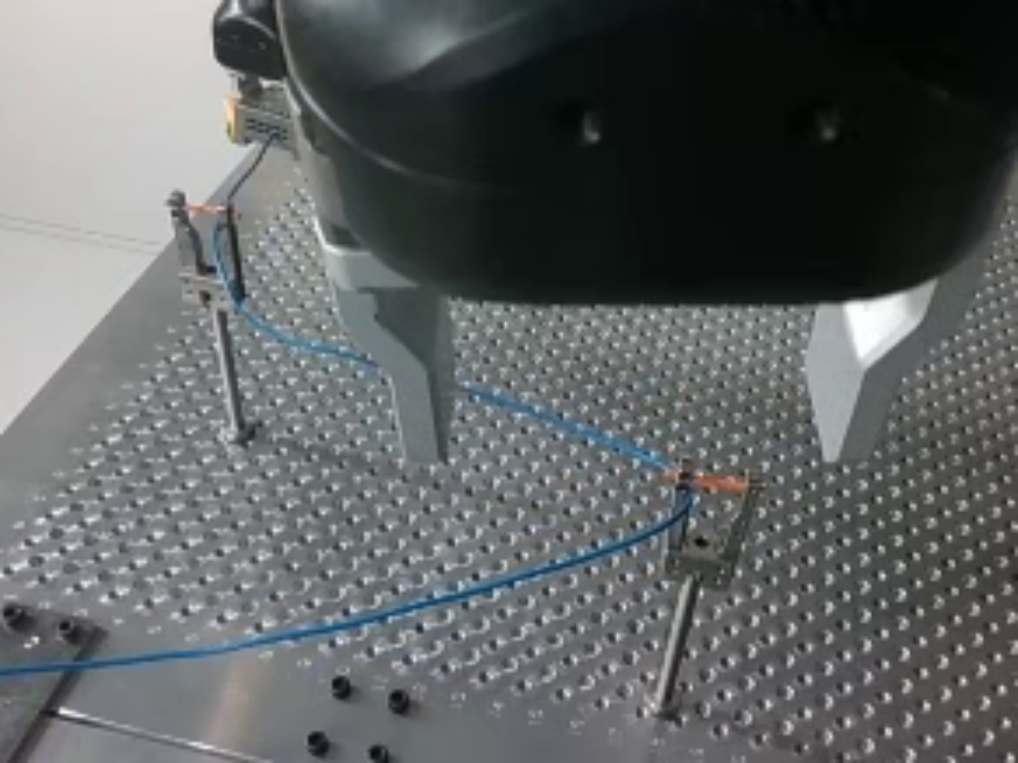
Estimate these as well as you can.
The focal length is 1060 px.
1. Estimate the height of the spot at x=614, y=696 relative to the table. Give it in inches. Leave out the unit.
0.0
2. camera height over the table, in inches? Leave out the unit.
18.6
